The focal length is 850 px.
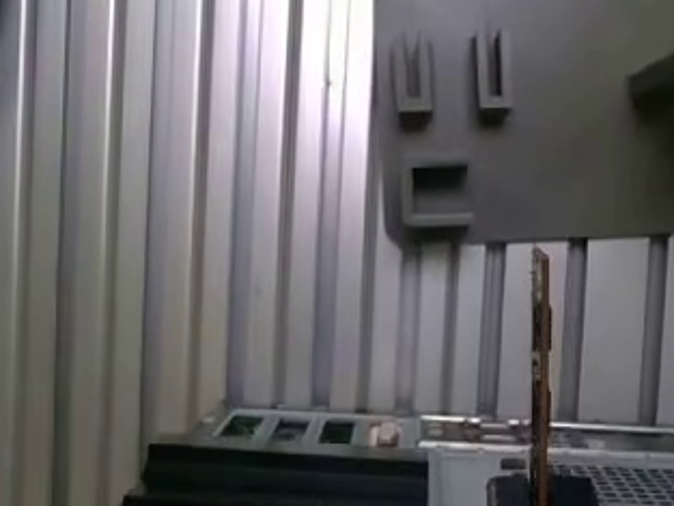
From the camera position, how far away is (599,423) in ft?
1.291

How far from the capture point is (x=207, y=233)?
0.407m

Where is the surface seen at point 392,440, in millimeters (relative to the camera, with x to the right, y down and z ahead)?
(24, 78, 355)

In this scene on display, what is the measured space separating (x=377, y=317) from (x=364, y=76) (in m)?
0.113

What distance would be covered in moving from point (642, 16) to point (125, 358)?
289mm

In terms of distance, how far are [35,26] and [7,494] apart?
8.54 inches

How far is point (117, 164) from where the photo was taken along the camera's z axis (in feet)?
1.349

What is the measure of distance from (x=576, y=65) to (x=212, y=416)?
0.230 m

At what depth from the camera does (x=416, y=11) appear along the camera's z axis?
388 millimetres

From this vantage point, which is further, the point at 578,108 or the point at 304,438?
the point at 578,108

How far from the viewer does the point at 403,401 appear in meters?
0.406

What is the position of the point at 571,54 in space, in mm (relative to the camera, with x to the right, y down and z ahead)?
(109, -92, 383)

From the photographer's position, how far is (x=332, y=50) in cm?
39.8

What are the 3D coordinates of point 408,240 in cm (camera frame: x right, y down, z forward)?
(3.4, -0.6, 39.9)

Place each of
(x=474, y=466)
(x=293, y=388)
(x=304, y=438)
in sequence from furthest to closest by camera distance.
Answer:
(x=293, y=388) > (x=304, y=438) > (x=474, y=466)

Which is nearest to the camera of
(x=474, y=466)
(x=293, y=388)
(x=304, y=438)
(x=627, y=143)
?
(x=474, y=466)

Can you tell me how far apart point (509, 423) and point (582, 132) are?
140 millimetres

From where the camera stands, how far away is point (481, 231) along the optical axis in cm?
39.3

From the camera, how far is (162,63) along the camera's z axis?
408 millimetres

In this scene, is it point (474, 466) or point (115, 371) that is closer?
point (474, 466)

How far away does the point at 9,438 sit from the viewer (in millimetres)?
422

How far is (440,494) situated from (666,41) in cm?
23.2
